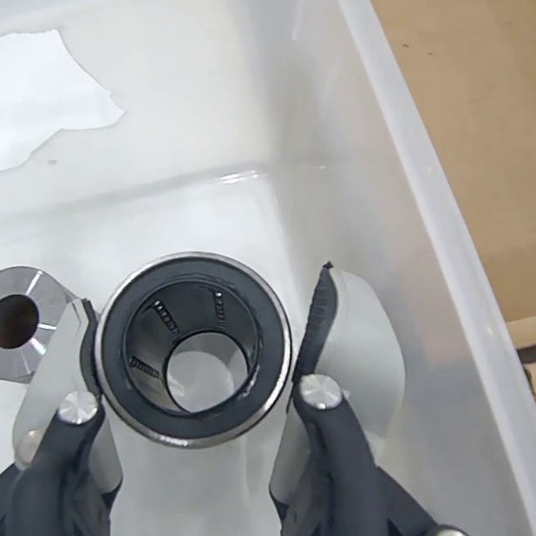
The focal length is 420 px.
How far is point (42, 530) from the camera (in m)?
0.06
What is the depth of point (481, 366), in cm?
7.6
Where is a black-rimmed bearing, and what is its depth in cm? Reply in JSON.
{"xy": [183, 307], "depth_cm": 12.5}
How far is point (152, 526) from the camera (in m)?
0.16
